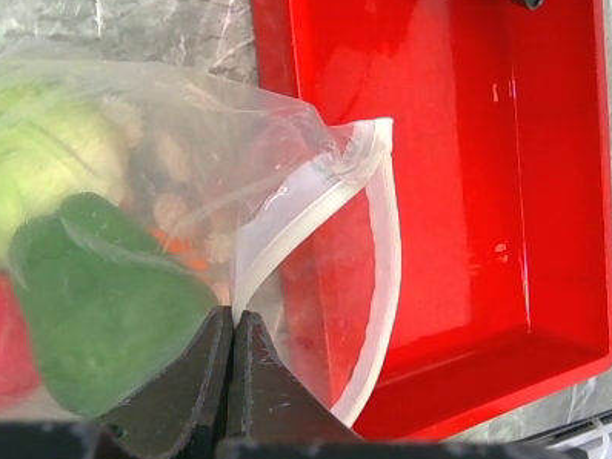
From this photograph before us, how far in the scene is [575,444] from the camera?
616 mm

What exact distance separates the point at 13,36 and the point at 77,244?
159mm

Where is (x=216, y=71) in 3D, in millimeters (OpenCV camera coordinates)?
(-60, -104, 397)

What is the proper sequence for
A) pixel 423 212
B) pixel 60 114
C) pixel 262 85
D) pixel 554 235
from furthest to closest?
pixel 554 235, pixel 423 212, pixel 262 85, pixel 60 114

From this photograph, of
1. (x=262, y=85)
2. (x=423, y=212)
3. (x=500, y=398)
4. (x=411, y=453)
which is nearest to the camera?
(x=411, y=453)

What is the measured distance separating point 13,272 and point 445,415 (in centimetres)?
31.0

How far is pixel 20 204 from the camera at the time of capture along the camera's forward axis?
269 millimetres

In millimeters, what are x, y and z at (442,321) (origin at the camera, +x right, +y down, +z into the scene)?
(112, 77, 506)

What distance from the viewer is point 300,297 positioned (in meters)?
0.36

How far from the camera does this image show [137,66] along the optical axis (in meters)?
0.37

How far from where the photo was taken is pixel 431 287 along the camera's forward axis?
0.50 m

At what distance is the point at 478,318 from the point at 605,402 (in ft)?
0.77

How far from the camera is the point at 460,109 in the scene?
1.680 ft

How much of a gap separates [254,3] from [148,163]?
0.14 m

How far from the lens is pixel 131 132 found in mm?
336

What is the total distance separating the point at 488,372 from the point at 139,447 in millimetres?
470

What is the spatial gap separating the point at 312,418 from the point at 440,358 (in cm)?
44.7

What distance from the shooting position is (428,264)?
0.50m

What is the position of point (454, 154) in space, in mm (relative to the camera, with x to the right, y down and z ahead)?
(122, -62, 510)

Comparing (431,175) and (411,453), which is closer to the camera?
(411,453)

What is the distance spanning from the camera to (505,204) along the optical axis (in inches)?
21.43

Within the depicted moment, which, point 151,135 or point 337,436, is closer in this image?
point 337,436

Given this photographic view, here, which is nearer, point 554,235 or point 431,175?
point 431,175
